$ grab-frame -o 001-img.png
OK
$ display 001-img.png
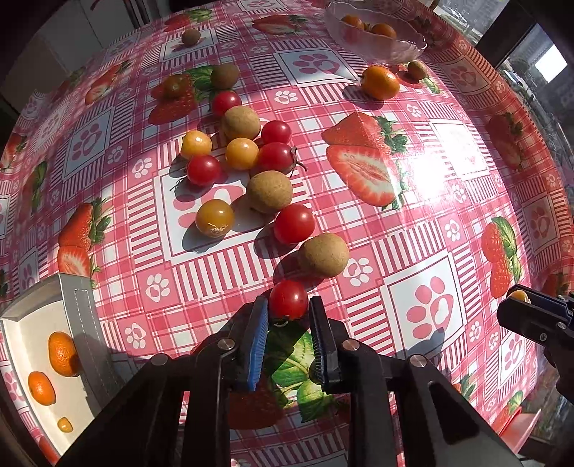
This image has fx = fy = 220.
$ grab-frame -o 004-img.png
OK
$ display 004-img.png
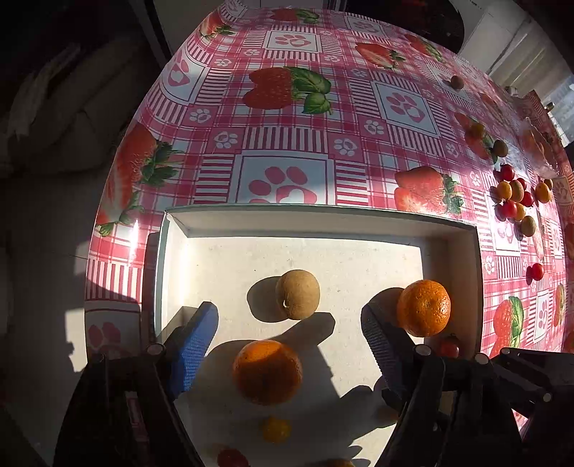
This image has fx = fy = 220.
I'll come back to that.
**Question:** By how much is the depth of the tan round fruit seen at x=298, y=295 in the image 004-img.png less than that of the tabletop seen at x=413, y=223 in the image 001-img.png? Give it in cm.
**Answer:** 3.0 centimetres.

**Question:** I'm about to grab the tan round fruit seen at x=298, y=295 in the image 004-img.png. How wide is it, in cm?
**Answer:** Roughly 2.3 centimetres.

